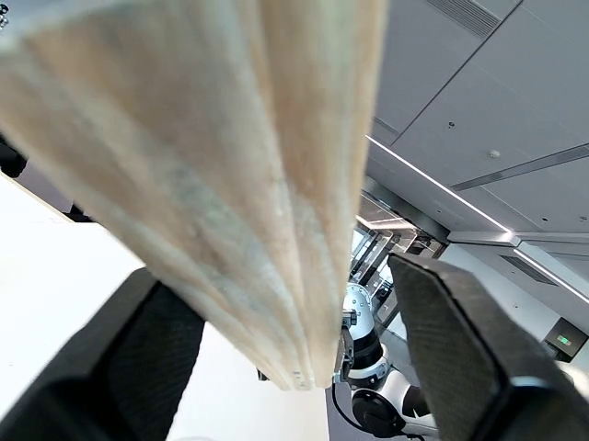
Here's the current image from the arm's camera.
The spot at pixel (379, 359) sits 0.410 meters from the camera.
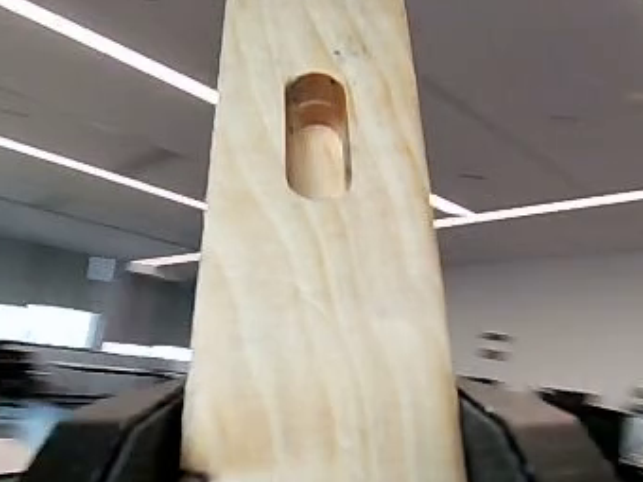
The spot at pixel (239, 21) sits 0.113 meters from the camera.
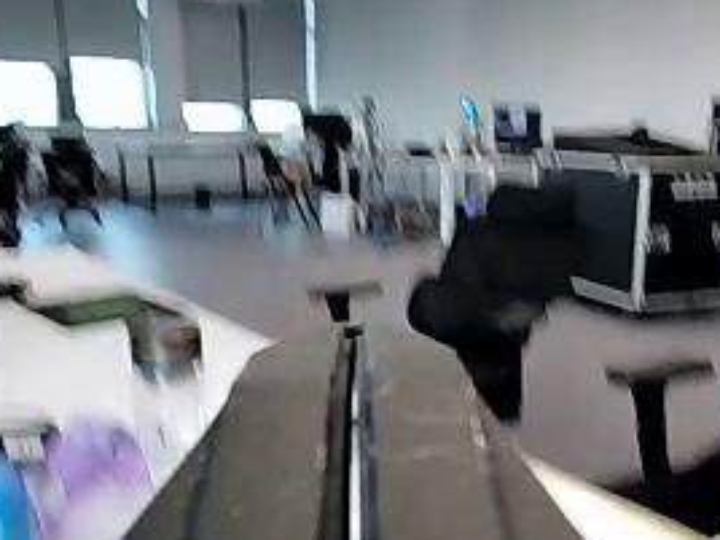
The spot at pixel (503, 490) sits 0.066 meters from the camera.
